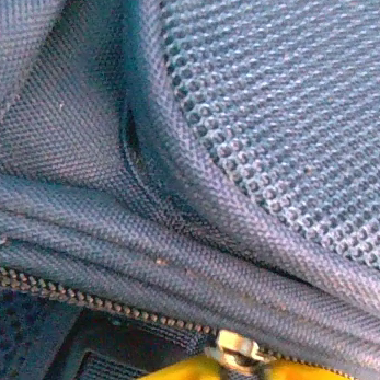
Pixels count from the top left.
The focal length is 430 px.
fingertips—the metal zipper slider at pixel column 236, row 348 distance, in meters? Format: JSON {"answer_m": 0.018}
